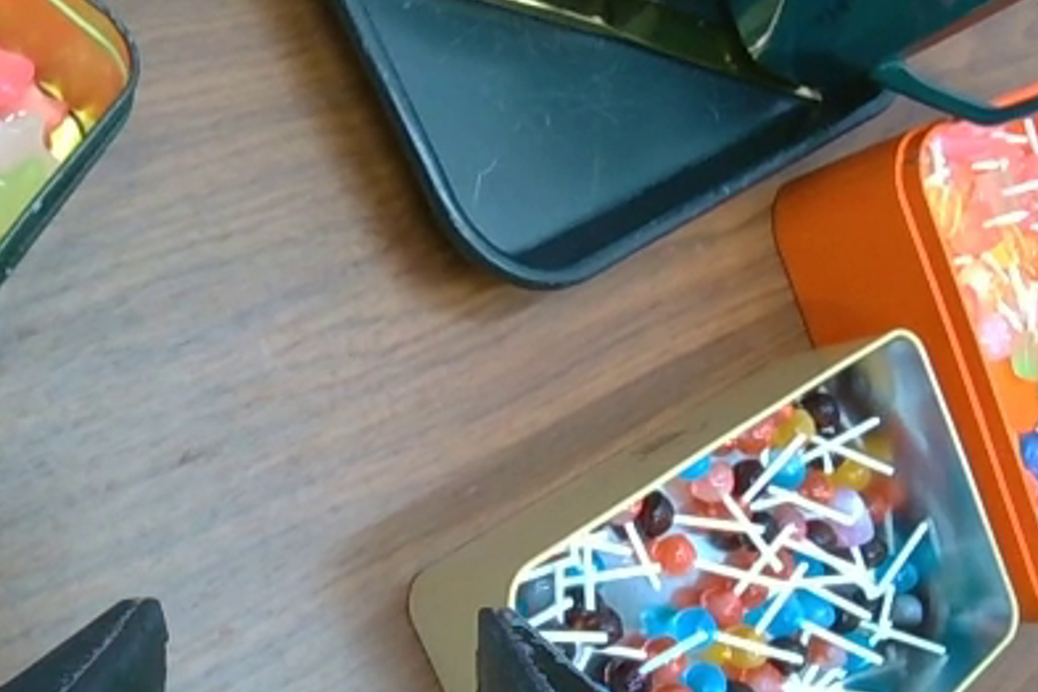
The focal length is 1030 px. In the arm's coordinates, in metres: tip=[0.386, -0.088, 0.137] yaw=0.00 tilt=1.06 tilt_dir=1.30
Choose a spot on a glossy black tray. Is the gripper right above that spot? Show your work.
Glossy black tray: at (561, 143)
Where the gripper would land: (124, 623)
Gap right in the image ≈ 0.136 m
Gap up in the image ≈ 0.156 m
Image right, in the arm's axes = (cos(yaw), sin(yaw)) = (cos(0.00), sin(0.00)) = (1.000, 0.000)
Image up, in the arm's axes = (-sin(yaw), cos(yaw)) = (0.000, 1.000)
Move = gap right × image right + gap up × image up = 0.136 × (1.000, 0.000) + 0.156 × (0.000, 1.000) = (0.136, 0.156) m
New position = tip + move = (0.386, -0.088) + (0.136, 0.156) = (0.522, 0.068) m
Length of the move = √(0.136² + 0.156²) = 0.207 m
Lined up (within 0.02 m)? 0.207 ≥ 0.02, so no
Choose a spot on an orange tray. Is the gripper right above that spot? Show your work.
Orange tray: at (862, 249)
Where the gripper would land: (124, 623)
Gap right in the image ≈ 0.244 m
Gap up in the image ≈ 0.129 m
Image right, in the arm's axes = (cos(yaw), sin(yaw)) = (cos(0.00), sin(0.00)) = (1.000, 0.000)
Image up, in the arm's axes = (-sin(yaw), cos(yaw)) = (0.000, 1.000)
Move = gap right × image right + gap up × image up = 0.244 × (1.000, 0.000) + 0.129 × (0.000, 1.000) = (0.244, 0.129) m
New position = tip + move = (0.386, -0.088) + (0.244, 0.129) = (0.630, 0.041) m
Length of the move = √(0.244² + 0.129²) = 0.276 m
Lined up (within 0.02 m)? 0.276 ≥ 0.02, so no
